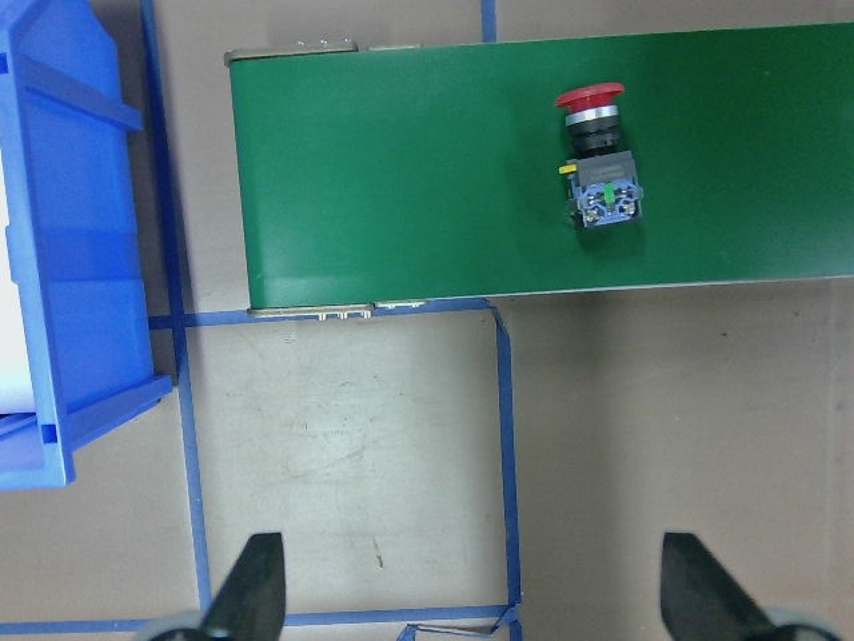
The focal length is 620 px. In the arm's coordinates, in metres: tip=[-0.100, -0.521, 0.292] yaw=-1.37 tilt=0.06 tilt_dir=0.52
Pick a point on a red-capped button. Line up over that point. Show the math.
Red-capped button: at (591, 96)
Where the gripper would land: (458, 376)
Error right in the image: about 0.077 m
Error up in the image: about 0.174 m
Image right, in the arm's axes = (cos(yaw), sin(yaw)) = (cos(-1.37), sin(-1.37)) = (0.199, -0.980)
Image up, in the arm's axes = (-sin(yaw), cos(yaw)) = (0.980, 0.199)
Move = error right * image right + error up * image up = 0.077 * (0.199, -0.980) + 0.174 * (0.980, 0.199) = (0.186, -0.041) m
New position = tip + move = (-0.100, -0.521) + (0.186, -0.041) = (0.086, -0.562) m
Distance to move = sqrt(0.186^2 + (-0.041)^2) = 0.190 m
Lined up to begin with (within 0.02 m)? 0.190 >= 0.02, so no
